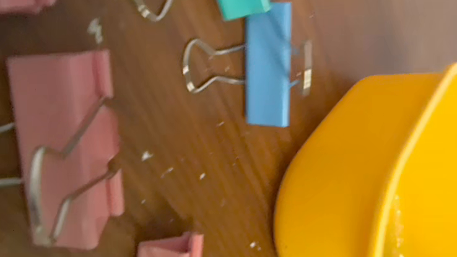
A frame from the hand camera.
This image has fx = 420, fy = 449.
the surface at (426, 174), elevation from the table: 34 mm
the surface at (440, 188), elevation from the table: 43 mm
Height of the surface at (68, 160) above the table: 17 mm
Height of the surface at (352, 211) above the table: 54 mm
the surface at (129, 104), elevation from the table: 0 mm
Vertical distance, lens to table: 133 mm
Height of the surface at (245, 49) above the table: 0 mm
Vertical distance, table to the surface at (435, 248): 35 mm
